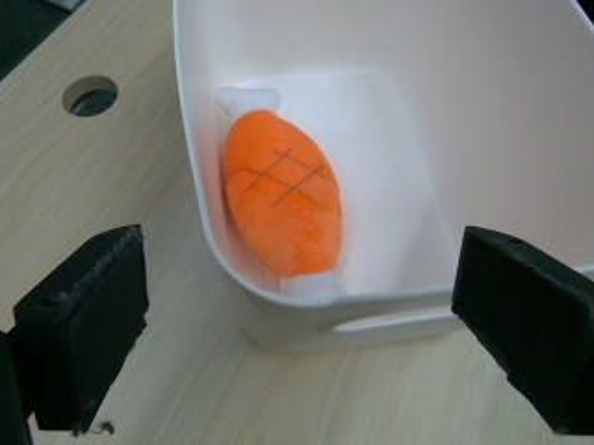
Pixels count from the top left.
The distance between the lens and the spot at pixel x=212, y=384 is 25 cm.
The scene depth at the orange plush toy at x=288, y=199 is 24 cm.
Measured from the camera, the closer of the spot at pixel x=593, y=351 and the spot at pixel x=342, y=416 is the spot at pixel x=593, y=351.
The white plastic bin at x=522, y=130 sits 25 cm from the camera.
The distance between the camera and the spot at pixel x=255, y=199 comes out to 24 cm.
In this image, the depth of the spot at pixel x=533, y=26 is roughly 24 cm.
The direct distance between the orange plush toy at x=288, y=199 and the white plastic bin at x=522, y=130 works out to 15 cm.
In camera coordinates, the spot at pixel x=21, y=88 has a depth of 34 cm.
